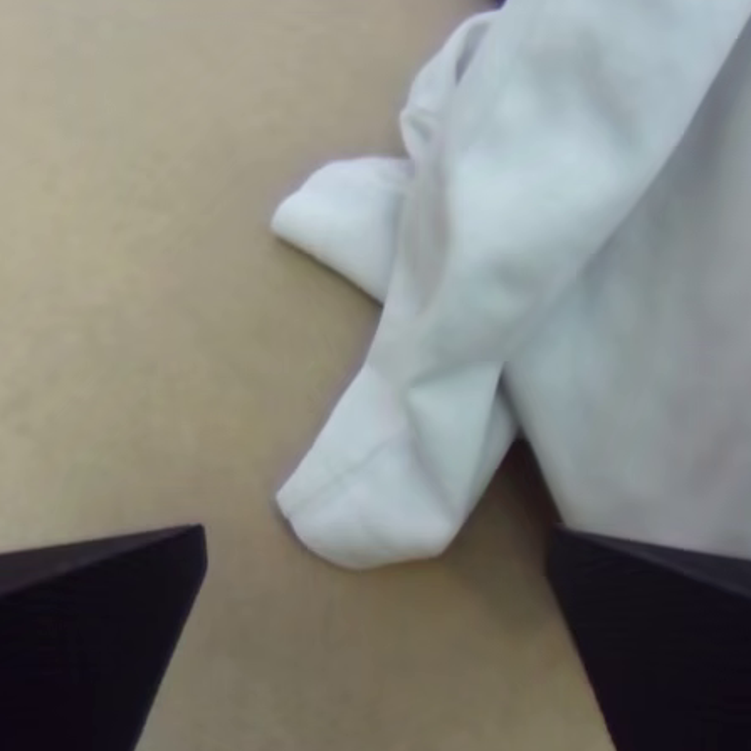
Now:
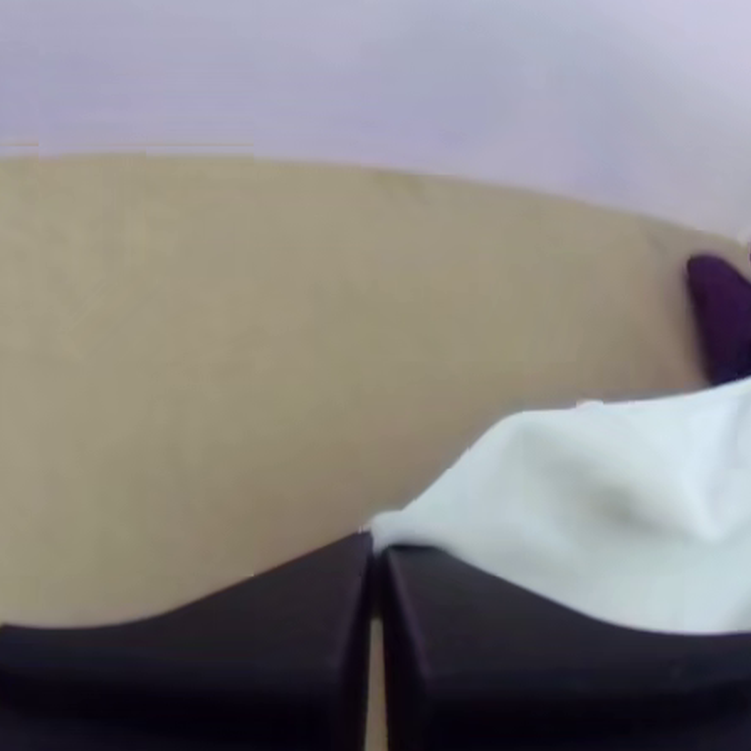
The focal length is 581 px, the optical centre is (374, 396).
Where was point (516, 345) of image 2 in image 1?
[250, 44]
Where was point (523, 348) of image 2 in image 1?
[258, 44]
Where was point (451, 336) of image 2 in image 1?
[168, 55]
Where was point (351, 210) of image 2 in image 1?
[58, 3]
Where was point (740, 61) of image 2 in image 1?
out of view
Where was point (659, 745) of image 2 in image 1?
on the gripper
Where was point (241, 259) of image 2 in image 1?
out of view
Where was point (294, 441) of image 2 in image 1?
[0, 184]
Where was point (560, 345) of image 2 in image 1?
[307, 34]
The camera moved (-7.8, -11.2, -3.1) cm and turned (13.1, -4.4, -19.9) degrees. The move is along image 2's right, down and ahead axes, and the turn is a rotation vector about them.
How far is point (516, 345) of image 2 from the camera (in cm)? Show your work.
Match in image 1: (250, 44)
Lens distortion: too large to triangulate
Estimated depth ≈ 36.5 cm
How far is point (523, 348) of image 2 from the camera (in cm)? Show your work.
Match in image 1: (258, 44)
Lens distortion: too large to triangulate
Estimated depth ≈ 36.5 cm
